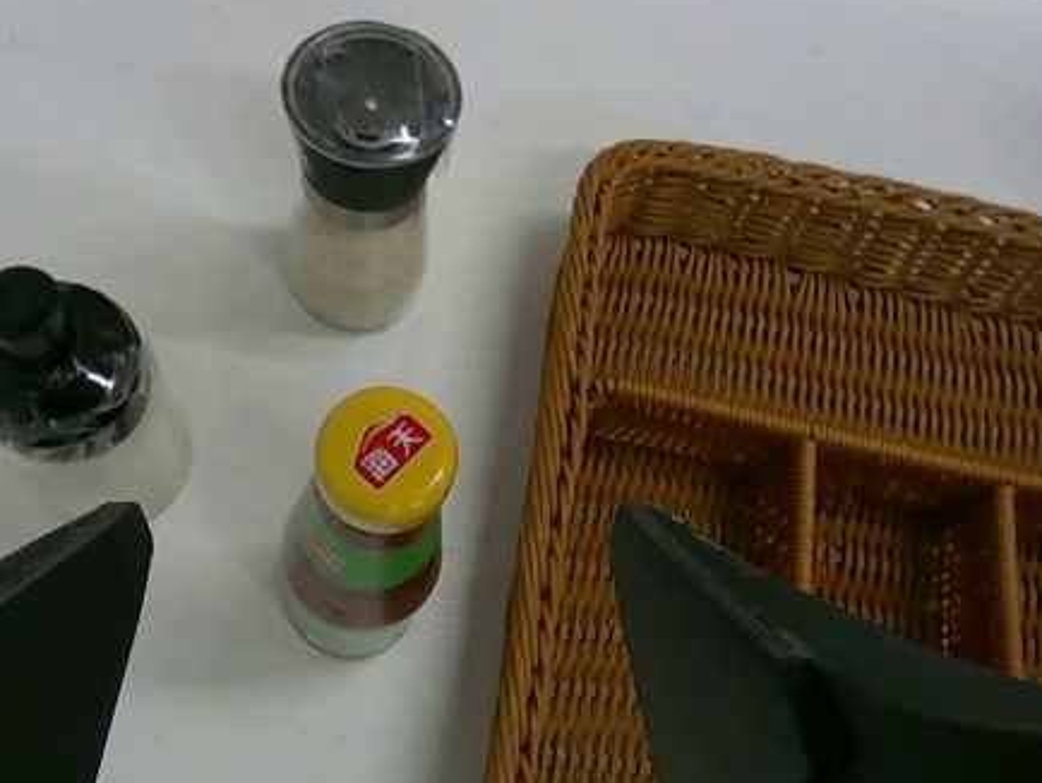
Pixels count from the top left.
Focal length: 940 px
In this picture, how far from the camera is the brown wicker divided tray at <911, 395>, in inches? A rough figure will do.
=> 17 inches.
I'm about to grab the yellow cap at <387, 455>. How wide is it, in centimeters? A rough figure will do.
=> 3 centimeters.
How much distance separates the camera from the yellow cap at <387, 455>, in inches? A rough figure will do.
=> 8 inches.
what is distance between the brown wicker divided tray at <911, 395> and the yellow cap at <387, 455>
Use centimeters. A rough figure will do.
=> 33 centimeters.
